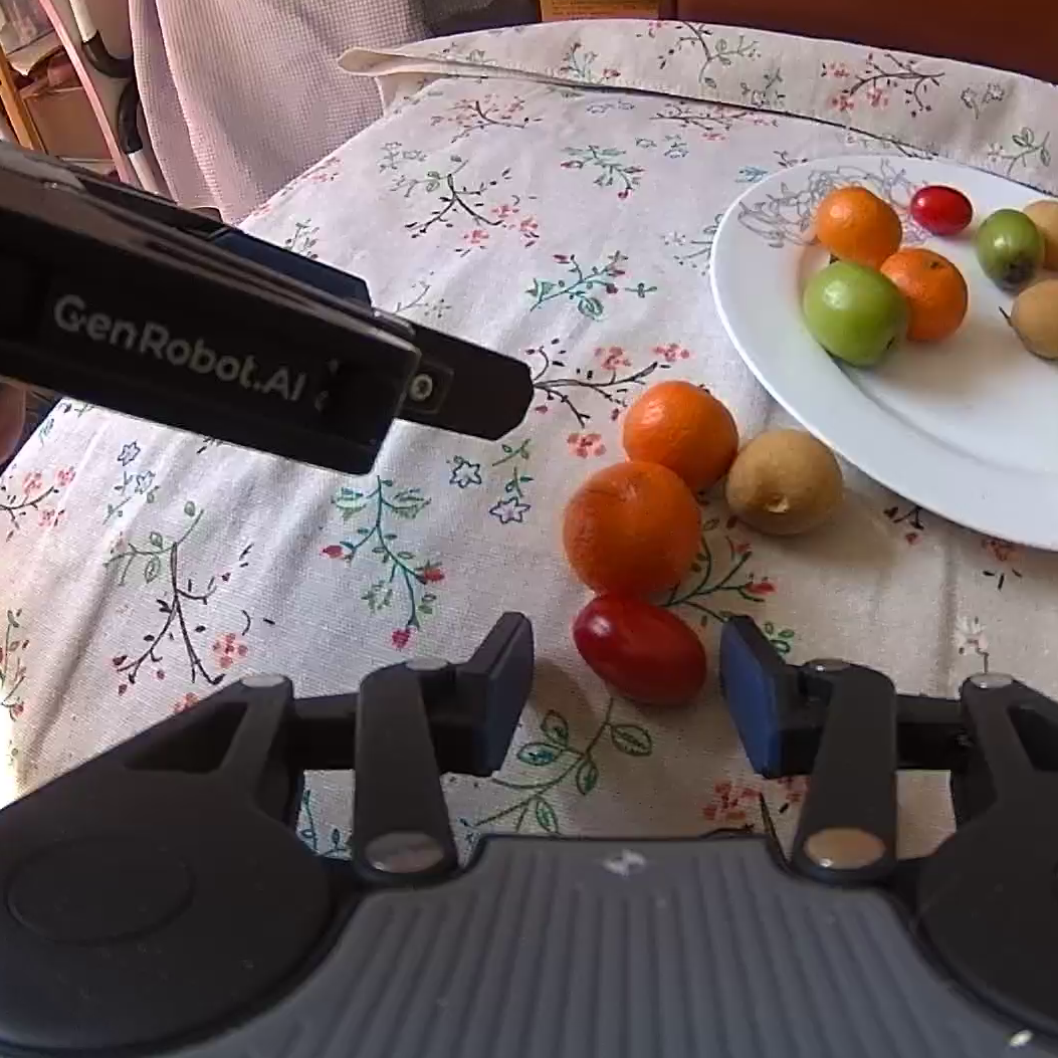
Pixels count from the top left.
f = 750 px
Input: To get to the white plate at (x=966, y=424) in this view, which way must the floral cloth at (x=453, y=263) slide, left or right?
Output: Right
Input: If the floral cloth at (x=453, y=263) were pushed to the red tomato at (x=639, y=647), would it move closer to the viewer or farther from the viewer?
Output: Closer
Input: Considering the gripper fingers open to 0.92 cm, is the red tomato at (x=639, y=647) too wide to fit between them?
Output: Yes
Input: Horizontally, relative to the red tomato at (x=639, y=647), is the white plate at (x=966, y=424) left or right in the picture?
Output: Right
Input: If the robot picked up the white plate at (x=966, y=424), which way would it have to carry it in the image to reach the floral cloth at (x=453, y=263), down or up?
Output: Up
Input: Would moving the tan round fruit at (x=785, y=481) left or right bring it to the horizontal centre of the image?
Output: Left
Input: Is the width of the tan round fruit at (x=785, y=481) shorter than 1 cm?
Output: No
Input: To land on the red tomato at (x=639, y=647), should the tan round fruit at (x=785, y=481) move up or down on screen?
Output: Down
